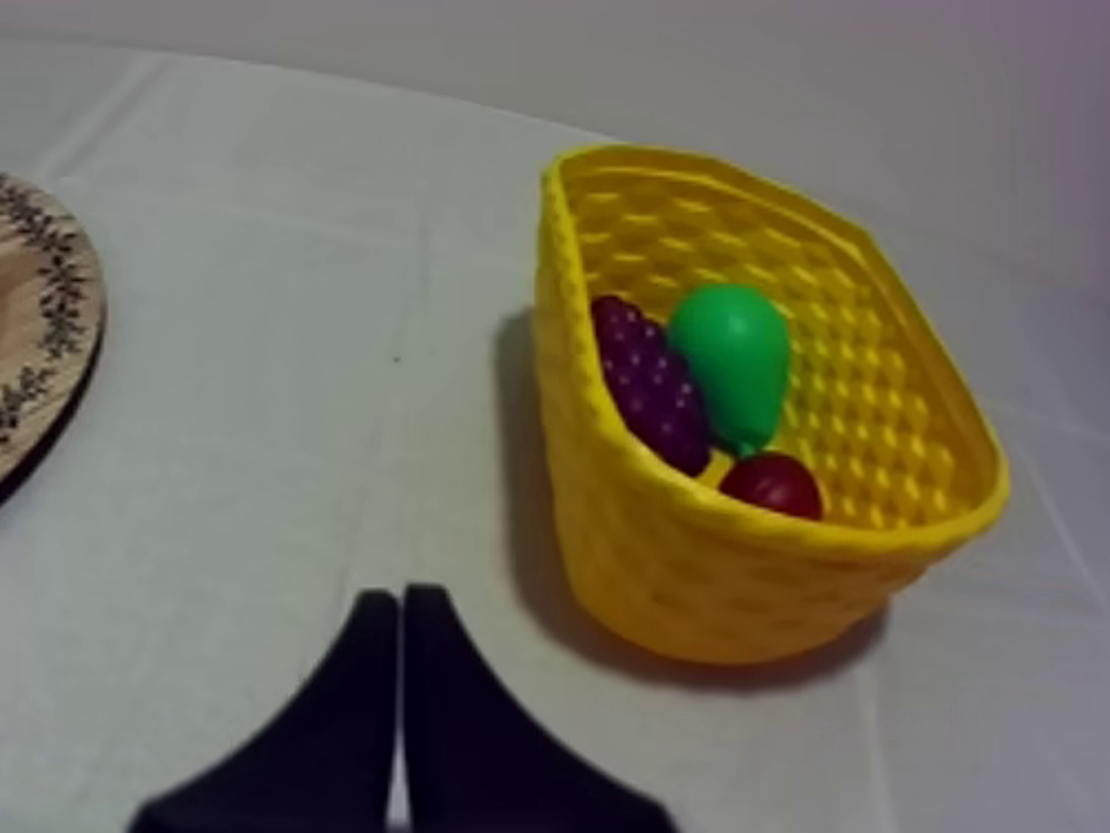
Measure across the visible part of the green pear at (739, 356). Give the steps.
Actual size ≈ 7.7 cm
Edges: (704, 286), (777, 431)
Apparent size = √((777 − 704)² + (431 − 286)²) = 162 px
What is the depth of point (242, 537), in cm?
31.5
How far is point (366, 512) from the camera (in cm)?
33.4
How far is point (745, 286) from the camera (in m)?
0.41
